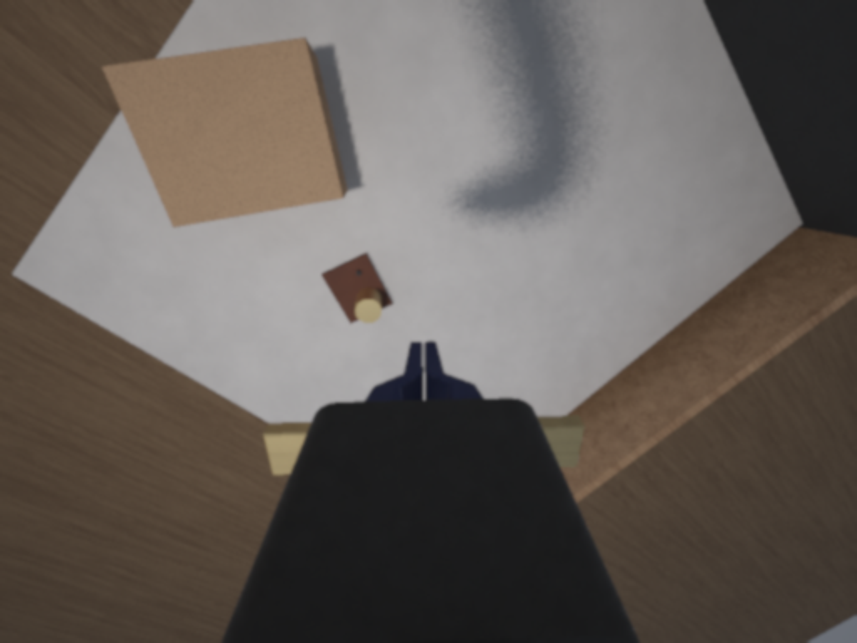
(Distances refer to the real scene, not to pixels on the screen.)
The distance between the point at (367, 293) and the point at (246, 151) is 224 mm.
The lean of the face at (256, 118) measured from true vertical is 90 deg.
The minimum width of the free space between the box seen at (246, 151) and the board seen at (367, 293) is 87 mm.
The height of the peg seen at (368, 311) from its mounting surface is 50 mm.
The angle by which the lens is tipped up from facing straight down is 26 deg.
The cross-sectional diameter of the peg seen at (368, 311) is 37 mm.
